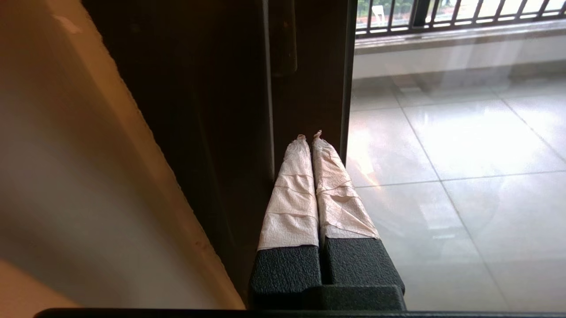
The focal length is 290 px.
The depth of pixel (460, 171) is 4.5 ft.
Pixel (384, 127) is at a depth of 5.4 ft.
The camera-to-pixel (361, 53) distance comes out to 5.5 ft.
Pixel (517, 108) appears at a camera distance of 5.3 ft.
